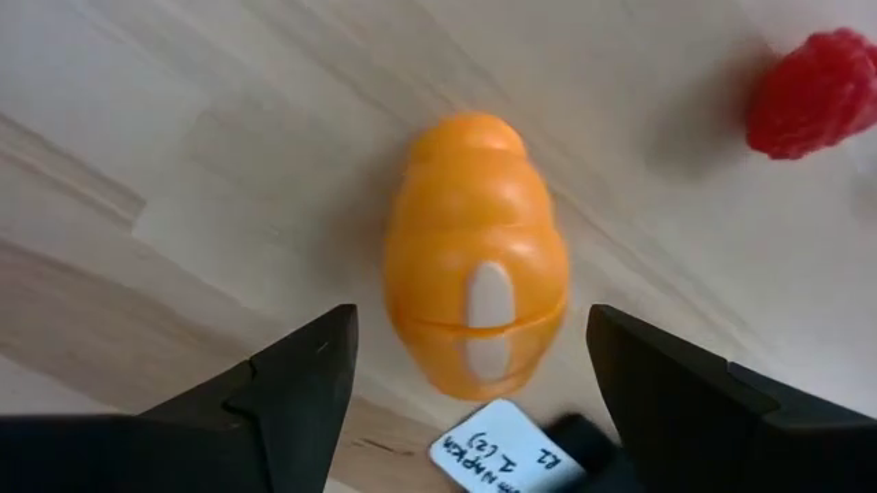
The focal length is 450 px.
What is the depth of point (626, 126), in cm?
11.4
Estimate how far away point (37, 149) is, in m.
0.103
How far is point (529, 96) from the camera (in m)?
0.108
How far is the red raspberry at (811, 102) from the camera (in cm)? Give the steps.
Physical size ~ 2.4 cm
Endpoints: (811, 36), (811, 151)
Apparent size = 151 - 36 = 115 px
Depth = focal length * physical size / apparent size = 450 * 2.4 / 115 = 9.4 cm
